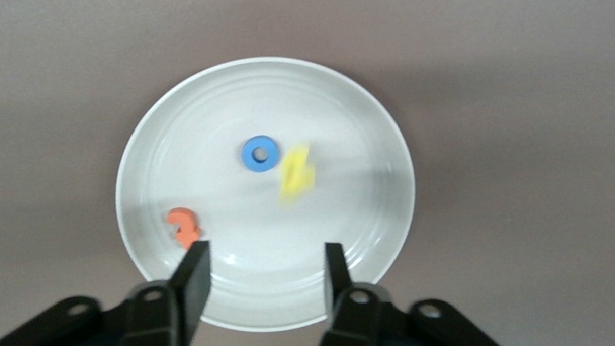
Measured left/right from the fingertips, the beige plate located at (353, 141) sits 53 millimetres right.
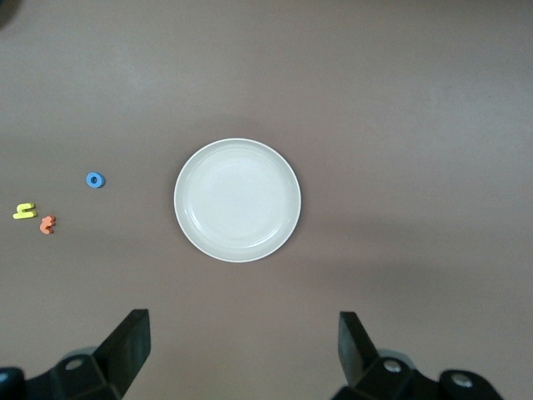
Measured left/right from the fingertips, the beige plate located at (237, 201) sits 36 millimetres left.
